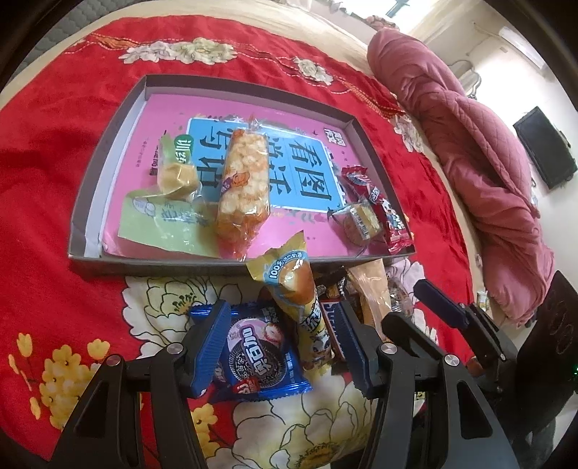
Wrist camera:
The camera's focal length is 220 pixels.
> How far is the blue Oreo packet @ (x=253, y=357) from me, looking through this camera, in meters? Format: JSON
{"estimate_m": 0.129}
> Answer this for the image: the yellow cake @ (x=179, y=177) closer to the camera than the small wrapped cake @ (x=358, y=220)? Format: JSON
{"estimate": true}
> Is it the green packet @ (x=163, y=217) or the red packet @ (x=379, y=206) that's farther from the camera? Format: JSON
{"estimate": "red packet"}
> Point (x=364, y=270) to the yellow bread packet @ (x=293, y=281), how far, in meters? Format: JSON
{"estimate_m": 0.076}
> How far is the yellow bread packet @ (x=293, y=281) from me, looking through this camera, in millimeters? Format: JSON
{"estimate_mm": 126}
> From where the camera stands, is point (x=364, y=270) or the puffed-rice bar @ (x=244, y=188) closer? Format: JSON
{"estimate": "puffed-rice bar @ (x=244, y=188)"}
